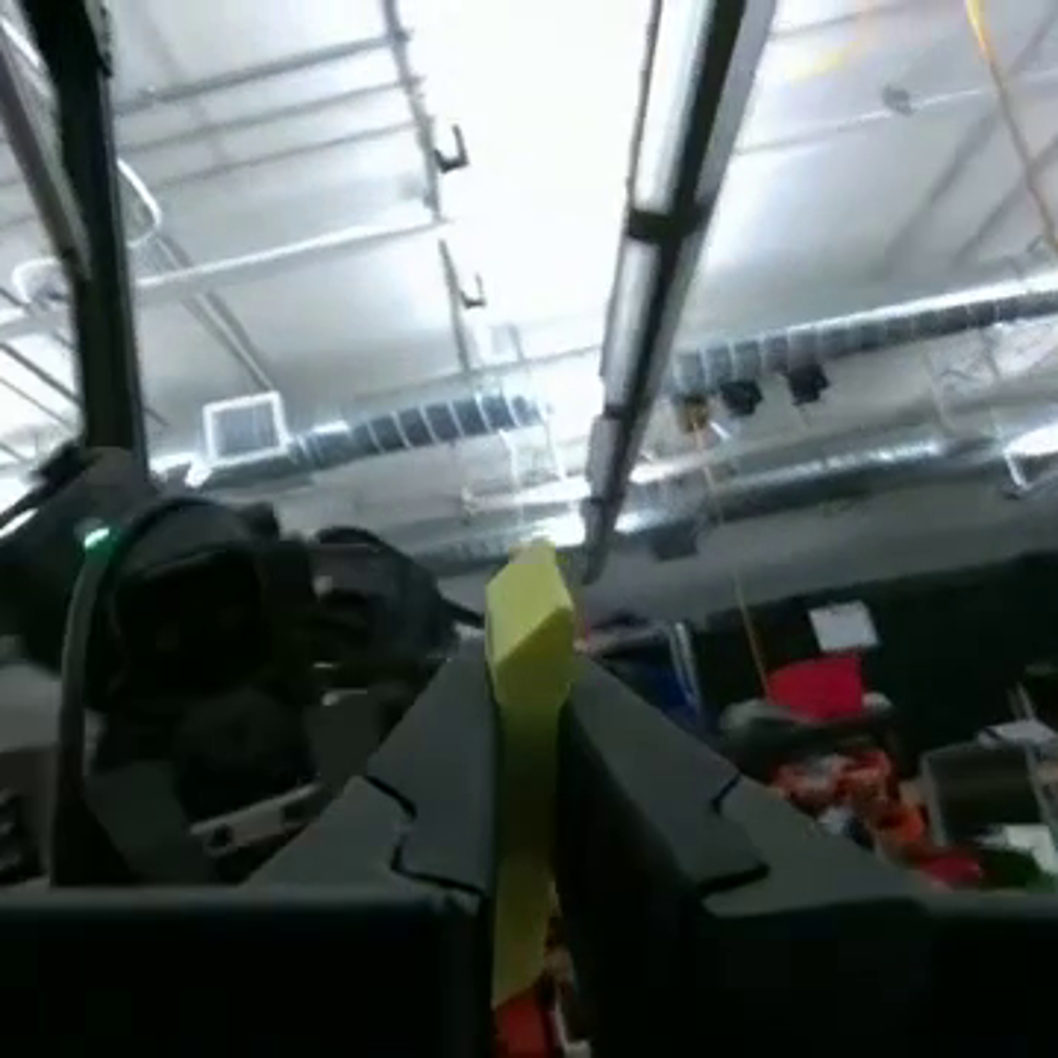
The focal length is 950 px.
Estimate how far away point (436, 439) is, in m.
4.319
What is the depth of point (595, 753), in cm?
7.8
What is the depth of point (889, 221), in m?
3.607
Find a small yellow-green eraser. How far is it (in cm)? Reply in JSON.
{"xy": [527, 598], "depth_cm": 9.3}
